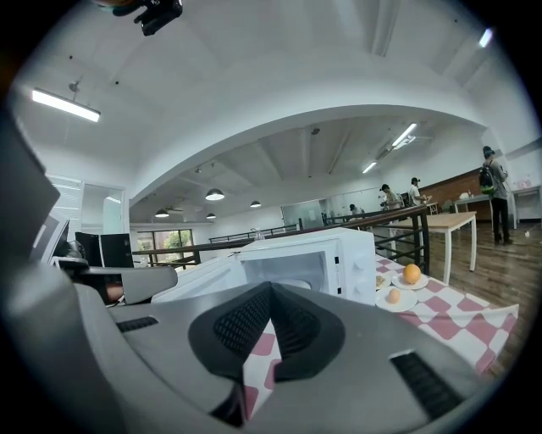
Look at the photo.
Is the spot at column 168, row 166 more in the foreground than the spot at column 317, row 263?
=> No
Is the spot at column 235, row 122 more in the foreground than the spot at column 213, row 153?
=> Yes
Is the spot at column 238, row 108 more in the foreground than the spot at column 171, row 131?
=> Yes
